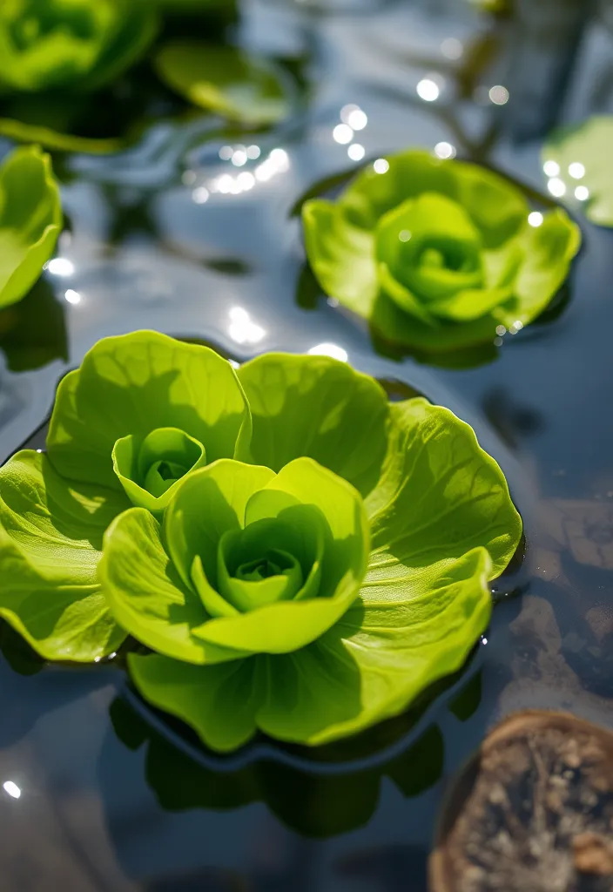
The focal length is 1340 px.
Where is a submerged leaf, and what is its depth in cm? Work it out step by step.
Pixel: (225, 81)
Opposite edges: (158, 54), (288, 107)
Apparent span = sqrt((288 - 158)**2 + (107 - 54)**2) = 140 px
Actual span ~ 5.9 cm
Depth = focal length * actual span / apparent span = 1340 * 5.9 / 140 = 56.5 cm
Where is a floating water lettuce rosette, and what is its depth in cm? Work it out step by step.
Pixel: (436, 253)
Opposite edges: (306, 233), (568, 268)
Apparent span = sqrt((568 - 306)**2 + (268 - 233)**2) = 264 px
Actual span ~ 9.6 cm
Depth = focal length * actual span / apparent span = 1340 * 9.6 / 264 = 48.7 cm
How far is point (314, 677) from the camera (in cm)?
38.8
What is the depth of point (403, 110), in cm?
56.4
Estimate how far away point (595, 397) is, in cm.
47.4
